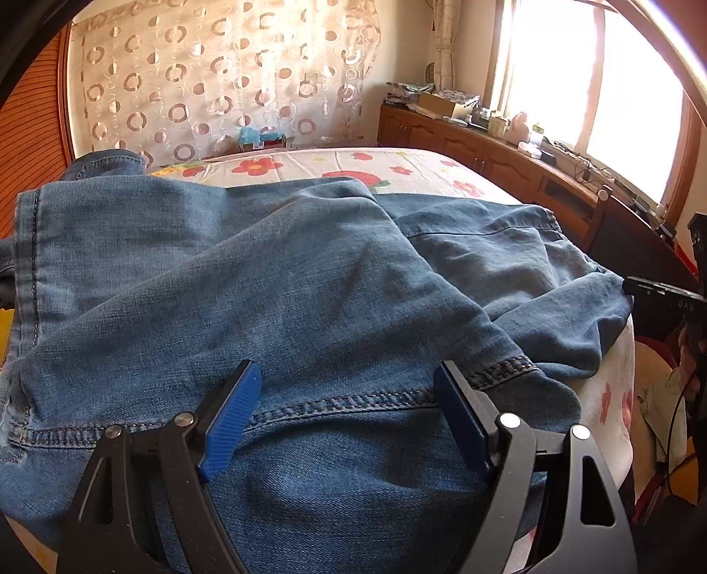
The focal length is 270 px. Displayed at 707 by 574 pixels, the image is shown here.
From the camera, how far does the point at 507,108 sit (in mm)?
1299

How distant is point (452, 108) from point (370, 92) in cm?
69.6

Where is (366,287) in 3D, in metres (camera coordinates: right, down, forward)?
(0.010, -0.005, 0.140)

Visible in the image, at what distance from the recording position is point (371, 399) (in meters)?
0.105

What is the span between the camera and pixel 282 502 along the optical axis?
71 millimetres

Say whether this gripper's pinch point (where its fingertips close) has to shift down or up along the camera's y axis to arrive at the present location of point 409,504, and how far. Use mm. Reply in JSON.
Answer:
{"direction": "down", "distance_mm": 36}

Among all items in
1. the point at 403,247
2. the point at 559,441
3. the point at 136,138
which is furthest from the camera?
the point at 136,138

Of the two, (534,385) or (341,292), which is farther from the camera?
(341,292)

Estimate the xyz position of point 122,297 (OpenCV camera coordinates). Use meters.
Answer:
(-0.107, 0.000, 0.098)

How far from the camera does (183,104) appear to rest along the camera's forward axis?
121.7 cm

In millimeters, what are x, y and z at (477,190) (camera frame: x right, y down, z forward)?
(196, -161, 357)

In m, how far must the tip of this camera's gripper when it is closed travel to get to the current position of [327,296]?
0.037

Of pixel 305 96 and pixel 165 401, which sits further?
pixel 305 96

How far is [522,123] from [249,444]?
1.795 metres

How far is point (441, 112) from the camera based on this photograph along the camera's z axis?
1395mm

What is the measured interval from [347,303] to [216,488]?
10.2 cm

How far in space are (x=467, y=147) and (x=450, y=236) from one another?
149.0cm

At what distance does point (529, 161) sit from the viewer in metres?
1.013

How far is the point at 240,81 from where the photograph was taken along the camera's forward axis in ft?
4.246

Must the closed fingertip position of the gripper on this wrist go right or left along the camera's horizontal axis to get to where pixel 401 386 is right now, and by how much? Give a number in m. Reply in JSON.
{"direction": "right", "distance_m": 0.023}

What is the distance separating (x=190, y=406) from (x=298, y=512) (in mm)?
60

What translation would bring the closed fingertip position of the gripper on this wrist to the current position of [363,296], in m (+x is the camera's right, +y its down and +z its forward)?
(0.008, -0.035, 0.006)

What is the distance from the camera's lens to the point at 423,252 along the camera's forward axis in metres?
0.199

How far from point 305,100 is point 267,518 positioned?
6.933 ft

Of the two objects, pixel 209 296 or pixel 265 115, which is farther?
pixel 265 115

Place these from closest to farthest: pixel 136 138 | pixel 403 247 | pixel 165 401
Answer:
pixel 165 401, pixel 403 247, pixel 136 138

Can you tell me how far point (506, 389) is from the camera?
9.8 centimetres
